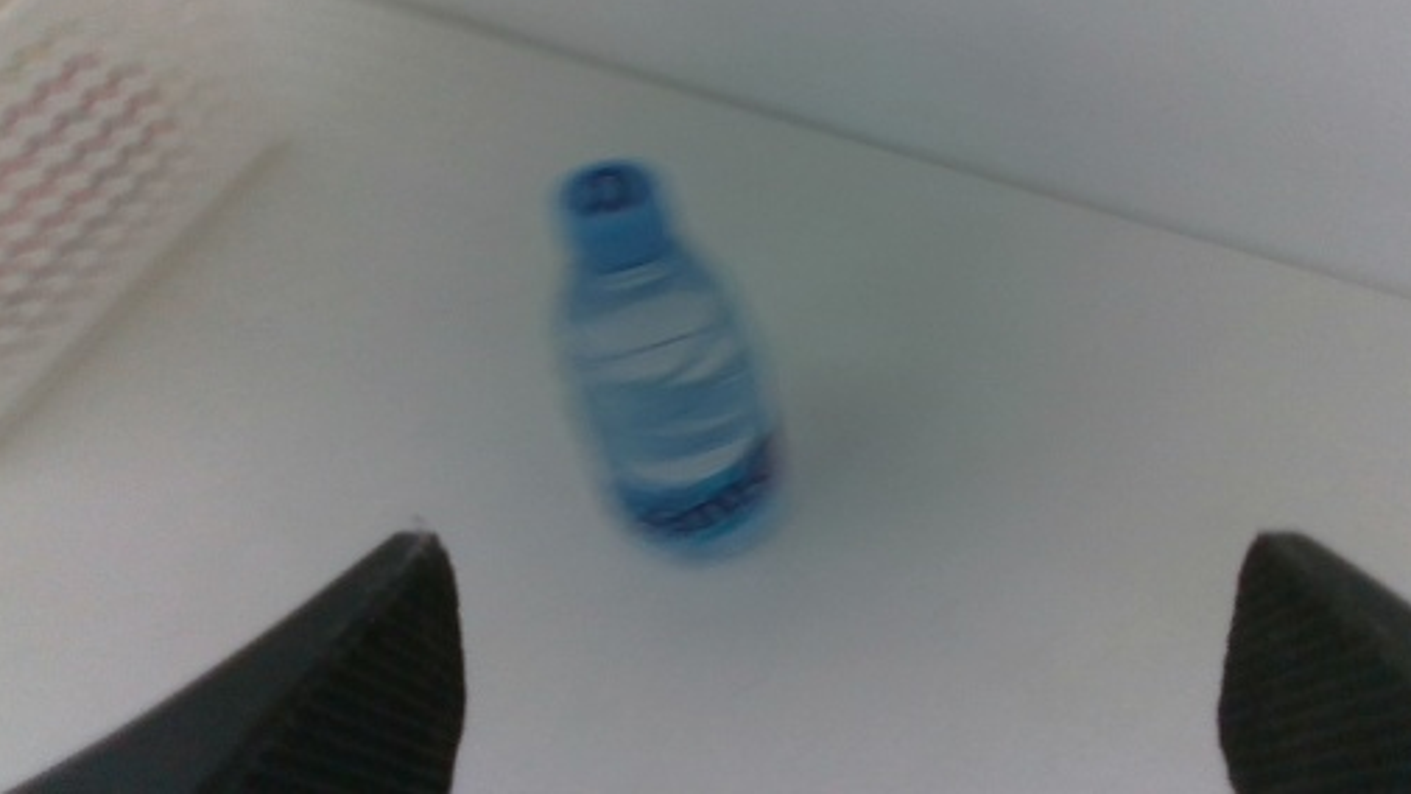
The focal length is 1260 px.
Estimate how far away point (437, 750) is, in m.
0.11
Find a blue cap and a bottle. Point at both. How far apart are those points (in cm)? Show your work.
Blue cap: at (613, 211), depth: about 34.3 cm
Bottle: at (660, 364), depth: about 37.1 cm
Gap across the image: about 4.5 cm
Depth gap = 37.1 - 34.3 = 2.8 cm
Total distance = sqrt(gap across the image^2 + depth gap^2) = sqrt(4.5^2 + 2.8^2) = 5.3 cm
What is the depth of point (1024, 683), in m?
0.41
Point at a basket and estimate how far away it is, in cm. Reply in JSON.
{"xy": [71, 121], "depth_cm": 50.1}
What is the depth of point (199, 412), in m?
0.51
